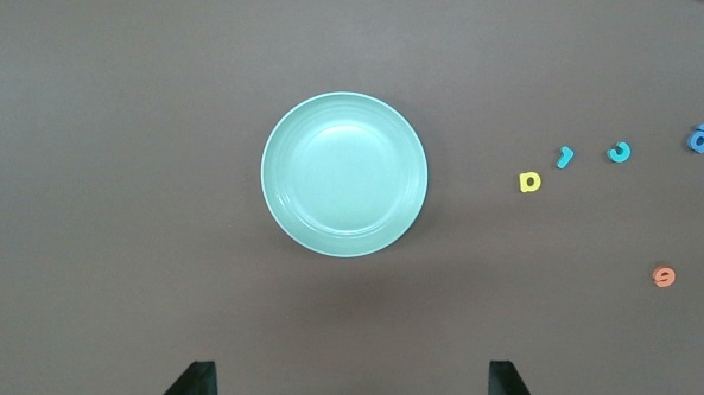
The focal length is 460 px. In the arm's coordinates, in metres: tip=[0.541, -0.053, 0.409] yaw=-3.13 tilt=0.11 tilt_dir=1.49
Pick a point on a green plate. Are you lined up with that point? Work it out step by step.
Green plate: at (344, 165)
Spot straight below the gripper: (378, 183)
Offset right in the picture ≈ -0.040 m
Offset up in the picture ≈ 0.022 m
Picture right, in the arm's axes = (cos(yaw), sin(yaw)) = (cos(-3.13), sin(-3.13)) = (-1.000, -0.012)
Picture up, in the arm's axes = (-sin(yaw), cos(yaw)) = (0.012, -1.000)
Move = offset right × picture right + offset up × picture up = -0.040 × (-1.000, -0.012) + 0.022 × (0.012, -1.000) = (0.040, -0.022) m
Target = tip + move = (0.541, -0.053) + (0.040, -0.022) = (0.581, -0.075) m
Distance to move = √(0.040² + (-0.022)²) = 0.046 m
Lined up (within 0.02 m)? 0.046 ≥ 0.02, so no
